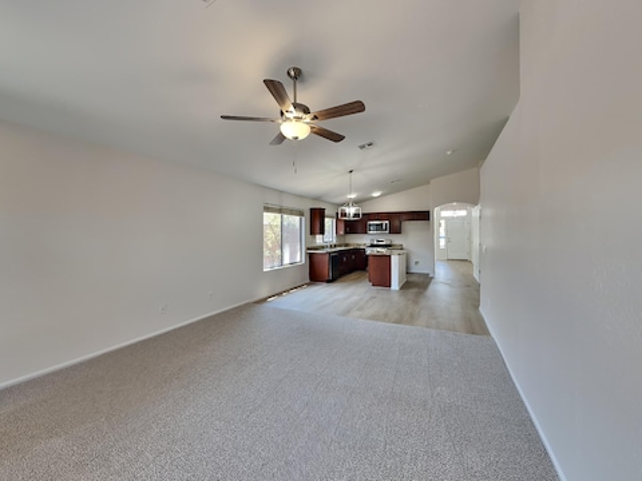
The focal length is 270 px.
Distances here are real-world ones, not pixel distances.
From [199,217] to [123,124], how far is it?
1.77 m

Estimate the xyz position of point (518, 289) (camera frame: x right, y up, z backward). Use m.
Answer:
(1.75, -0.44, -2.39)

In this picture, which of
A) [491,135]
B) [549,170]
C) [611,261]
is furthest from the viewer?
[491,135]

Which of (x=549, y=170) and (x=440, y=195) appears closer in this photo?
(x=549, y=170)

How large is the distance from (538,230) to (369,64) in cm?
190

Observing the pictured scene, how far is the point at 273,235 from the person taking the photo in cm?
633

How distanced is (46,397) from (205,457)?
1768 millimetres

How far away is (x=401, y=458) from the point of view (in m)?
1.70

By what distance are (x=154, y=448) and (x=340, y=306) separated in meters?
3.66

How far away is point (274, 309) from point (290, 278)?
1.90m

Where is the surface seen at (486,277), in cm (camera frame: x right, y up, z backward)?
(260, -59, -425)

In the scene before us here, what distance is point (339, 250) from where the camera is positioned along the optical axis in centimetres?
817

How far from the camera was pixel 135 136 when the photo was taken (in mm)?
3085

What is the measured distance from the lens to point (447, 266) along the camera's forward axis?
10360 mm

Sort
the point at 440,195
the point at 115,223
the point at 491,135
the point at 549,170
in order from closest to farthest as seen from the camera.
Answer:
the point at 549,170, the point at 115,223, the point at 491,135, the point at 440,195

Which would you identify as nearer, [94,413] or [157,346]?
[94,413]

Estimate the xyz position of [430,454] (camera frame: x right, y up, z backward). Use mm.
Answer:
(700, -1387, -1733)

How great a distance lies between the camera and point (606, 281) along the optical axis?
1.09 meters

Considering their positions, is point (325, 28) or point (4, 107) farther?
point (4, 107)

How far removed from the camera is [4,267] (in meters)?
2.51

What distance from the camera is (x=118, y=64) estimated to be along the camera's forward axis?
6.65 ft

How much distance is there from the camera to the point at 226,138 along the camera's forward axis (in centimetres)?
339

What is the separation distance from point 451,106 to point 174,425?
4.36 meters
